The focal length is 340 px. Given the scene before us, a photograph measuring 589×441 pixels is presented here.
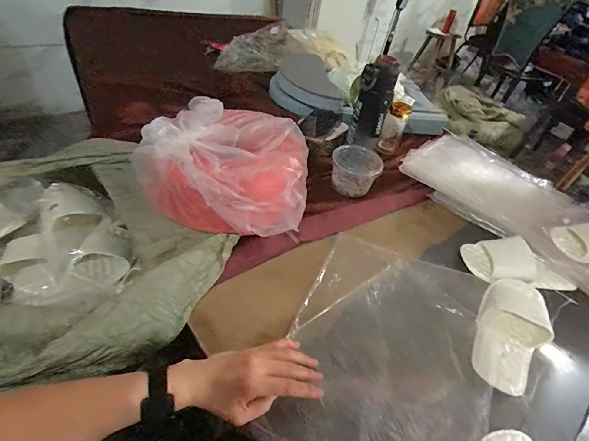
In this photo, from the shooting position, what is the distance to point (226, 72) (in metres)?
1.114

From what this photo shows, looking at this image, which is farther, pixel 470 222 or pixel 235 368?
pixel 470 222

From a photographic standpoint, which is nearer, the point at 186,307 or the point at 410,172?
the point at 186,307

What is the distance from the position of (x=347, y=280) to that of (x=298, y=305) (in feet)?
0.334

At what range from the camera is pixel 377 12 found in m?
2.372

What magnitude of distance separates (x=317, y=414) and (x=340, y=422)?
2.9 cm

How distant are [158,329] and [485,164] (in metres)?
0.863

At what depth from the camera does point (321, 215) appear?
68.4 cm

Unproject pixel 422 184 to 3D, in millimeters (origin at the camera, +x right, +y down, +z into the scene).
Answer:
(295, -83, 782)

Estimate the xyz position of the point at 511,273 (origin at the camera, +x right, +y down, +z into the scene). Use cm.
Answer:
(40.1, 9.8, 62.8)

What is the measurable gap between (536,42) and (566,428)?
2.424m

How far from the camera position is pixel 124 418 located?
392 millimetres

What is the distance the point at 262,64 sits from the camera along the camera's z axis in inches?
45.39

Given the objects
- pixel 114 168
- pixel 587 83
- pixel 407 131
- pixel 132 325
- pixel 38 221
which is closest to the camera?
pixel 132 325

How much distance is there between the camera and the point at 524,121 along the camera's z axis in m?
2.045

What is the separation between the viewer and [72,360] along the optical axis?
468mm

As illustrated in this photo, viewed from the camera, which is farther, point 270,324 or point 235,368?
point 270,324

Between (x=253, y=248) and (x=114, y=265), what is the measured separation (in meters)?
0.280

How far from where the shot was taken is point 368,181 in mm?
761

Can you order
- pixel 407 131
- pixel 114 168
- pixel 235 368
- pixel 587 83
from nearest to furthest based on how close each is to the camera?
pixel 235 368 < pixel 114 168 < pixel 407 131 < pixel 587 83

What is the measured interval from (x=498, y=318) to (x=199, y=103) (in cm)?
63.4

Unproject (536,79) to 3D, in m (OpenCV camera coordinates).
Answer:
(1.635, -0.957, 2.294)

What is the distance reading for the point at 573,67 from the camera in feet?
7.051
